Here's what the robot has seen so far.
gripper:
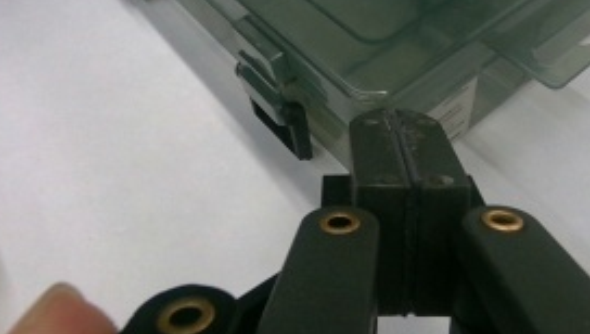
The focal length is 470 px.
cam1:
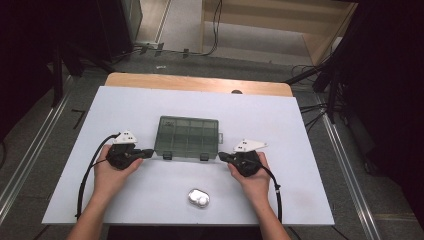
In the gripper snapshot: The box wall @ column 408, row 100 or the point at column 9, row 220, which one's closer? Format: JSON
{"estimate": "box wall @ column 408, row 100"}
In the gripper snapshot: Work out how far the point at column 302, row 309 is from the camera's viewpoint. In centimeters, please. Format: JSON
{"estimate_cm": 5.8}
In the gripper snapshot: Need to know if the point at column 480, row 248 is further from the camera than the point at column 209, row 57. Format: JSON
{"estimate": false}
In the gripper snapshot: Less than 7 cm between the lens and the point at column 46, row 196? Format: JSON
{"estimate": false}
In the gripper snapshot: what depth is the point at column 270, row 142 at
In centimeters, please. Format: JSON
{"estimate_cm": 15.8}
